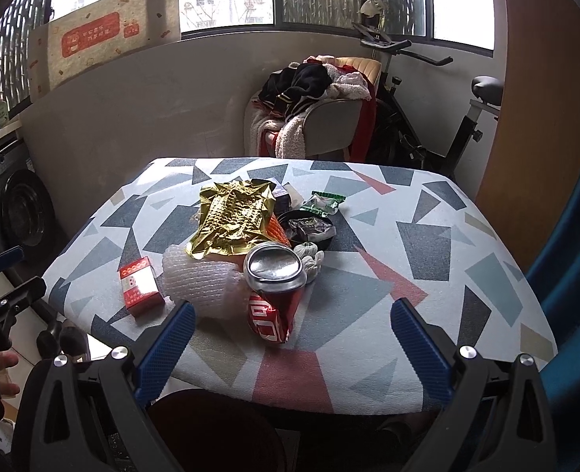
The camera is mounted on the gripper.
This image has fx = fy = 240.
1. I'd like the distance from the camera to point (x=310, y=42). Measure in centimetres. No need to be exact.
Depth: 112 centimetres.
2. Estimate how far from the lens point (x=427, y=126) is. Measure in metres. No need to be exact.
About 1.16 metres from the camera.
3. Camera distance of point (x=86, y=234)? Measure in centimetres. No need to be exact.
I'd estimate 43 centimetres.
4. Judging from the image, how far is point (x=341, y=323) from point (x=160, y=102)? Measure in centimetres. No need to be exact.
About 131 centimetres, straight-line.
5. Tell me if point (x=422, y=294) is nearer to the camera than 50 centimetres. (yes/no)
yes
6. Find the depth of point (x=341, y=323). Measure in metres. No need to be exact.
The depth is 0.27 metres.
